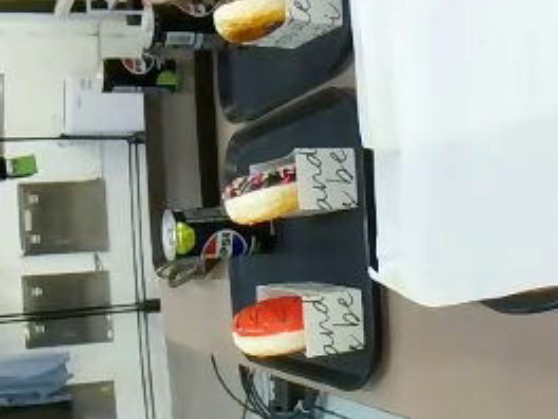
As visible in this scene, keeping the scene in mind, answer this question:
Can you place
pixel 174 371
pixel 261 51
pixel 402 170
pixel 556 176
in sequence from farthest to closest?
pixel 174 371
pixel 261 51
pixel 402 170
pixel 556 176

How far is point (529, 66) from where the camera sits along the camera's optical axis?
0.381 metres

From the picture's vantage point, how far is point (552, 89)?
0.371 m

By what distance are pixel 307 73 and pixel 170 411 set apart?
3.626m

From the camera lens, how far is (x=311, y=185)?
0.608m

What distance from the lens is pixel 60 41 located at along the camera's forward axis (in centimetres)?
411.3

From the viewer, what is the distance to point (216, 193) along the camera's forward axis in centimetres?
85.9

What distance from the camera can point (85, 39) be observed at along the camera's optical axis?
163.20 inches

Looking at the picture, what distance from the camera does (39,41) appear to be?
13.391 ft

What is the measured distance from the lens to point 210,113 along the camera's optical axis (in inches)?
33.94

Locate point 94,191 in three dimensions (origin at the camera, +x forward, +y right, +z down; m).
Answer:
(4.053, -0.991, -0.102)

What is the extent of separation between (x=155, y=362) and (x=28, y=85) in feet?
5.417

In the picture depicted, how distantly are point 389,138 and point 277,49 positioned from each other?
24.2 centimetres

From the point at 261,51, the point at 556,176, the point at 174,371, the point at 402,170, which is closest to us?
the point at 556,176

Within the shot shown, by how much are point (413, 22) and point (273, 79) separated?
10.30 inches

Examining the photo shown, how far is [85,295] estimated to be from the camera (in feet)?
13.048

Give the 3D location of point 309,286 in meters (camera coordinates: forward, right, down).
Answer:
(0.656, 0.026, 0.066)

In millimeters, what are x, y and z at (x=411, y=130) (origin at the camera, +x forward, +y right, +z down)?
(471, 81, -50)

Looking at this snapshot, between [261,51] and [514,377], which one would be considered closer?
[514,377]

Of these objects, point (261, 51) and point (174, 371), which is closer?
point (261, 51)

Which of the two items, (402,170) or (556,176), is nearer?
(556,176)

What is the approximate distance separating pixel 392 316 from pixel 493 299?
0.175 meters

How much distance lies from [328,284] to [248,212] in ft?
0.306
